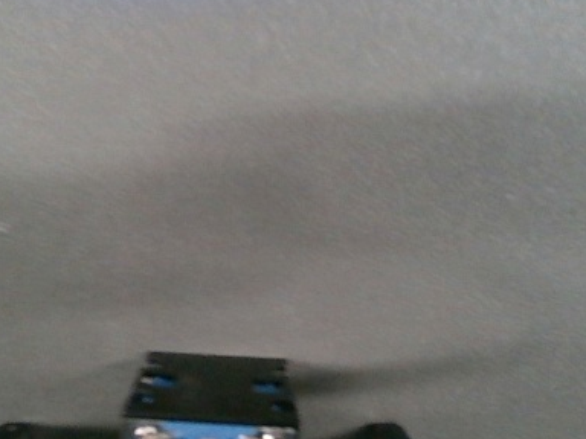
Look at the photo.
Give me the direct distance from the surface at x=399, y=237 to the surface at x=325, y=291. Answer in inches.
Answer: 0.8 in
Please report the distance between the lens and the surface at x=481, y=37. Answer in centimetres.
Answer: 12.5 cm
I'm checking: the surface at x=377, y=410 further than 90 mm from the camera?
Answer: yes
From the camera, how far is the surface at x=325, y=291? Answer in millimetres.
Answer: 134 mm
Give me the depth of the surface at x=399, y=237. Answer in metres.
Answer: 0.133 m
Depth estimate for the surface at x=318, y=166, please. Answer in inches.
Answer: 5.0 in
